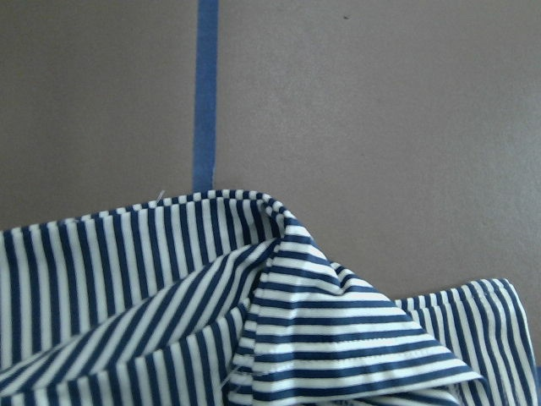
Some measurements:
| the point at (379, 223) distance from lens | 7.6 in |
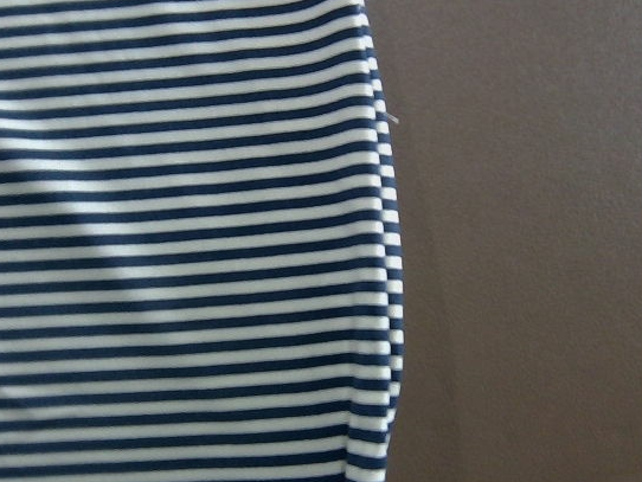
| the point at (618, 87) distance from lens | 6.4 in |
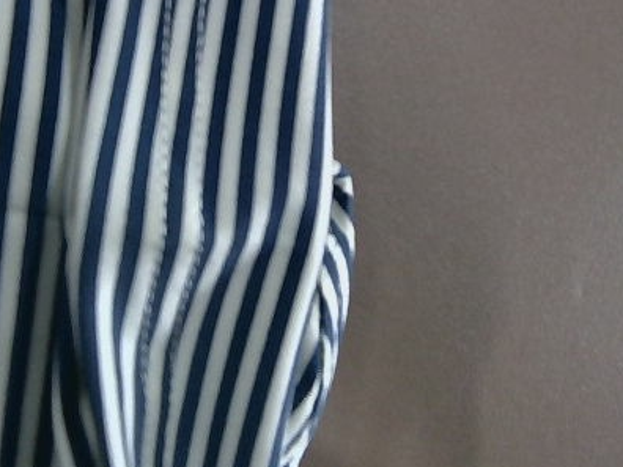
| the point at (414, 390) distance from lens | 7.3 in |
